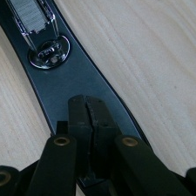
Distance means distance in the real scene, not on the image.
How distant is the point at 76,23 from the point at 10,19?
4.7 cm

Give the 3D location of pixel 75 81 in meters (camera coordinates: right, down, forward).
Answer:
(-0.014, -0.010, 0.116)

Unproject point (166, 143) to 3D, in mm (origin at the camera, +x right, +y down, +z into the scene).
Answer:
(43, 29, 129)

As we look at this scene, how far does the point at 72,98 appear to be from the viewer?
0.354 feet

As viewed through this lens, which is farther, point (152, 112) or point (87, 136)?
point (152, 112)

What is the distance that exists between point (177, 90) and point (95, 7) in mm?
83

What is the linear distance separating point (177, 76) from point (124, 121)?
55 mm

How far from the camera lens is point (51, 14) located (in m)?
0.092

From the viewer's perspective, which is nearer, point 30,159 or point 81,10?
point 30,159

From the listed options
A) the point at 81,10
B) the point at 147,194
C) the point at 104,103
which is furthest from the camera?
the point at 81,10

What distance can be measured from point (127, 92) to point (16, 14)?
0.275ft

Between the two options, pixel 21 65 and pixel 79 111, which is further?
pixel 21 65

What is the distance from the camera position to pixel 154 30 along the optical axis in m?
0.143

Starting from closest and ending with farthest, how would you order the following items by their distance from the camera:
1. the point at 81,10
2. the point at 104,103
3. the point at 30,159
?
1. the point at 104,103
2. the point at 30,159
3. the point at 81,10

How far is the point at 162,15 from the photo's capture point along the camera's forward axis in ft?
0.477

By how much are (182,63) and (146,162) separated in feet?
0.324

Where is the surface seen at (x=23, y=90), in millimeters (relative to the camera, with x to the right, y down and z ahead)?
(-52, -6, 128)

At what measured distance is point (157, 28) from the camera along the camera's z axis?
0.143m

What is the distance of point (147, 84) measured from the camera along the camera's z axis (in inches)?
5.31

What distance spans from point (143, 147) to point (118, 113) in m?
0.044

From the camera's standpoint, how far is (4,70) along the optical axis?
0.129 metres

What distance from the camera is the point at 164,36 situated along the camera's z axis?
142 millimetres

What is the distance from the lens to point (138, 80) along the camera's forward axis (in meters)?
0.135
